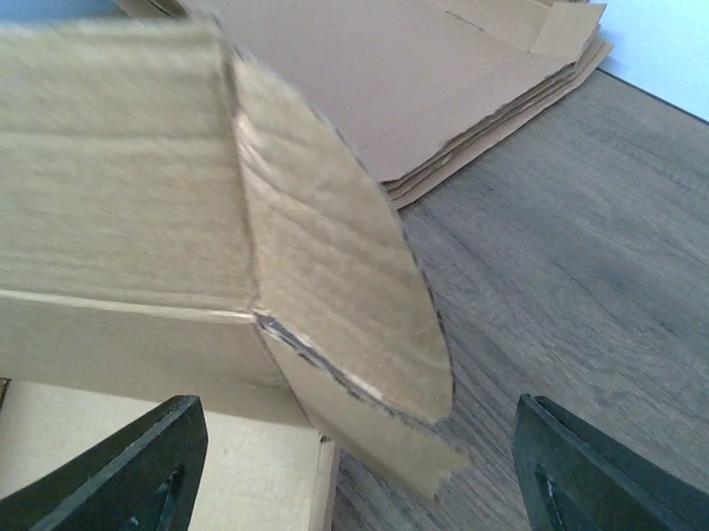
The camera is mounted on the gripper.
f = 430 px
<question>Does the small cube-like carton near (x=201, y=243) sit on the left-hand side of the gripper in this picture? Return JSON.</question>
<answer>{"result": true}</answer>
